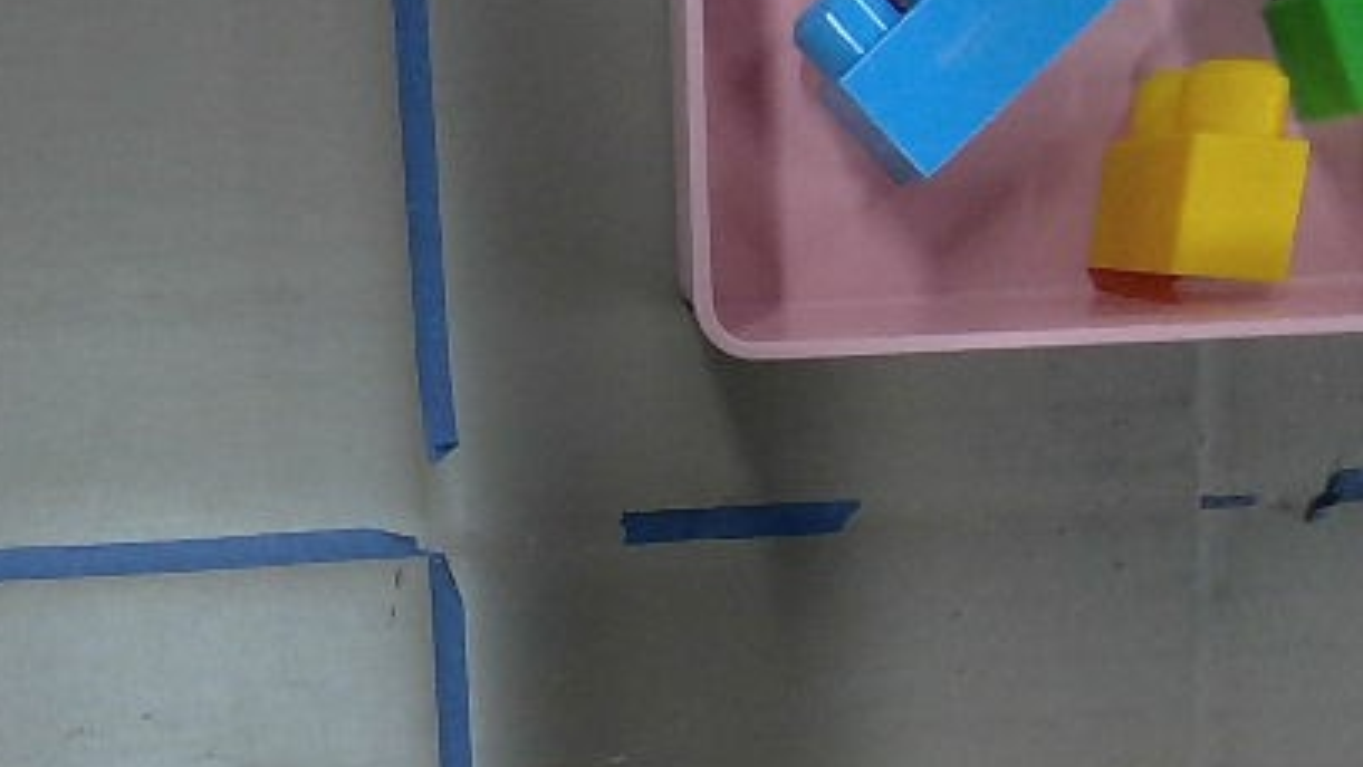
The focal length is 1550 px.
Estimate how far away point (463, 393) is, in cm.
47.7
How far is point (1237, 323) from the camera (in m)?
0.378
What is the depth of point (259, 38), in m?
0.461
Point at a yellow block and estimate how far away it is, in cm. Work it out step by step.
Position in the image: (1207, 172)
Opposite edges: (1193, 276), (1210, 63)
Apparent size = sqrt((1210 - 1193)**2 + (276 - 63)**2) = 214 px
Physical size ~ 5.9 cm
Depth = focal length * physical size / apparent size = 1550 * 5.9 / 214 = 42.7 cm
